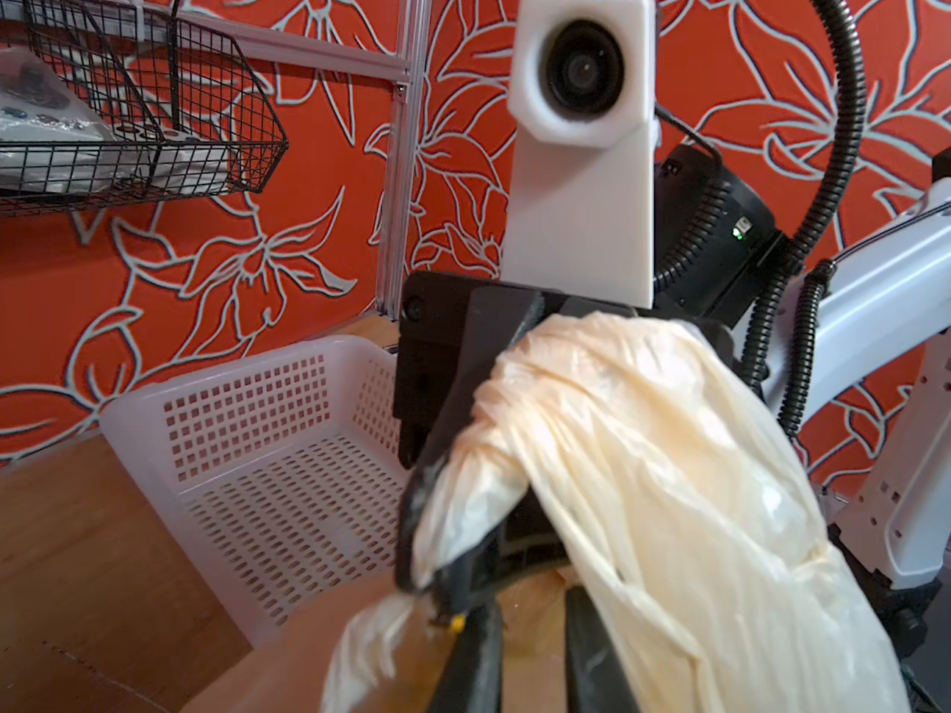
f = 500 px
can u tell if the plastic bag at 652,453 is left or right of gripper Right, as far as I can tell.
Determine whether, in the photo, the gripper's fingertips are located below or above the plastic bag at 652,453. The gripper's fingertips appear below the plastic bag at 652,453 in the photo.
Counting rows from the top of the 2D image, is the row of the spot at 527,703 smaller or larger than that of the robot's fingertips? The row number is larger for the spot at 527,703.
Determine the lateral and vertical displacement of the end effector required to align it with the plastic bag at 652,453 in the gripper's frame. The gripper should go 2.1 cm right and 3.1 cm up.
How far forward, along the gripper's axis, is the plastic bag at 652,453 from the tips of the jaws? Close to 0.6 cm.
